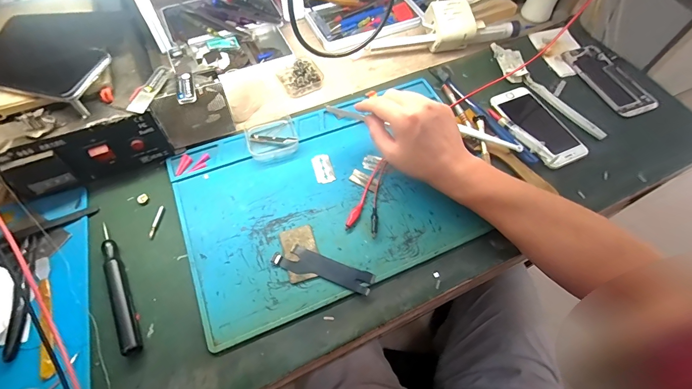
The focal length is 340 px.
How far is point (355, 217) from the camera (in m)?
0.392
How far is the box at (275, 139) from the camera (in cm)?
44.2
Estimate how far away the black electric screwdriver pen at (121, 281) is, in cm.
34.5
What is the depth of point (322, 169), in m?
0.426
